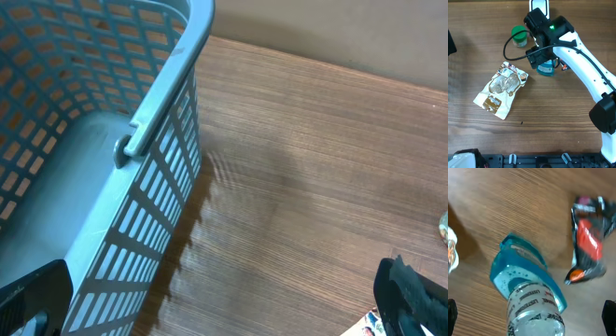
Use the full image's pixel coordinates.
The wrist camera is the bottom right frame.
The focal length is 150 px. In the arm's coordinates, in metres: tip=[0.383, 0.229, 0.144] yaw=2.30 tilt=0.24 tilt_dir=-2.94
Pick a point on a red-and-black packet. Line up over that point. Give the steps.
Red-and-black packet: pixel (594, 238)
Spot straight below the gripper: (529, 307)
Error right in the picture ≈ 0.109 m
Error up in the picture ≈ 0.026 m
Picture right, in the arm's axes = (cos(yaw), sin(yaw)) = (cos(2.30), sin(2.30)) = (-0.666, 0.746)
Picture up, in the arm's axes = (-sin(yaw), cos(yaw)) = (-0.746, -0.666)
Move = error right × picture right + error up × picture up = 0.109 × (-0.666, 0.746) + 0.026 × (-0.746, -0.666) = (-0.092, 0.064) m
Target = tip + move = (0.383, 0.229) + (-0.092, 0.064) = (0.291, 0.293) m
Length of the move = √((-0.092)² + 0.064²) = 0.112 m
Lined up before moving (within 0.02 m)? 0.112 ≥ 0.02, so no
